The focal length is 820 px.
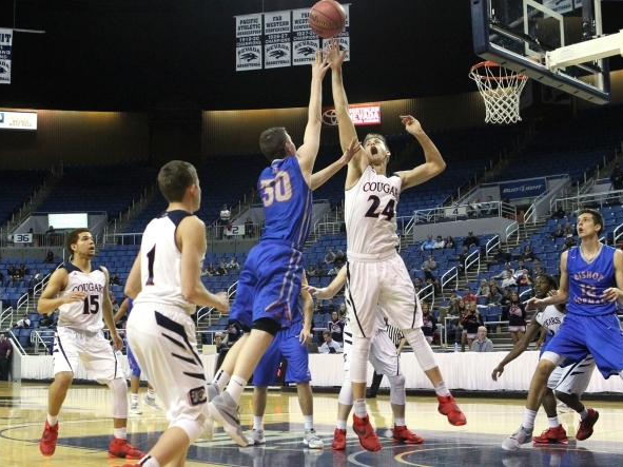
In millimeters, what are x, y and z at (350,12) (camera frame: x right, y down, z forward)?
(1366, -7754, 28843)

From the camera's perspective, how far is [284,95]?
37.3m

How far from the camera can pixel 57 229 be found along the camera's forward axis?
1395 inches

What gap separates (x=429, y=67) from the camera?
34122 millimetres

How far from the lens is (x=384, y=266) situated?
7273 mm

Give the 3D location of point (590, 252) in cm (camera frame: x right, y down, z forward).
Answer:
(270, 18, 795)

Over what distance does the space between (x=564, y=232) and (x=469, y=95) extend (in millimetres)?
15862

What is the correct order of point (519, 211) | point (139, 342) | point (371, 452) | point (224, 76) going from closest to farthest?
point (139, 342) < point (371, 452) < point (519, 211) < point (224, 76)

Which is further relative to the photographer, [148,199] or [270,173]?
[148,199]

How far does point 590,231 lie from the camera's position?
786cm

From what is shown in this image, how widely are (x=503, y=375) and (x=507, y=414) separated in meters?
4.21

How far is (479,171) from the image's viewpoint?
34.0 metres

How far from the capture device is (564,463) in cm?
669

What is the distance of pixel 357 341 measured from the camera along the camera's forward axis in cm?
734

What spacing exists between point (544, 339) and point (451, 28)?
2118 centimetres

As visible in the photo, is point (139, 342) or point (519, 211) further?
point (519, 211)

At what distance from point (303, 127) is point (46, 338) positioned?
17752 millimetres

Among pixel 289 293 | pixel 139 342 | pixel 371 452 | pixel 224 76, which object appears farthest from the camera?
pixel 224 76

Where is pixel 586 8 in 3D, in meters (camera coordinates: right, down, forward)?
(3.63, -2.96, 10.85)

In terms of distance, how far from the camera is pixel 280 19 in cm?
2542

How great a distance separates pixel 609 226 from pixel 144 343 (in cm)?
2078

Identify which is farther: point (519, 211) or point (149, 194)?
point (149, 194)

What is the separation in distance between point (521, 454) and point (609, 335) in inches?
54.4
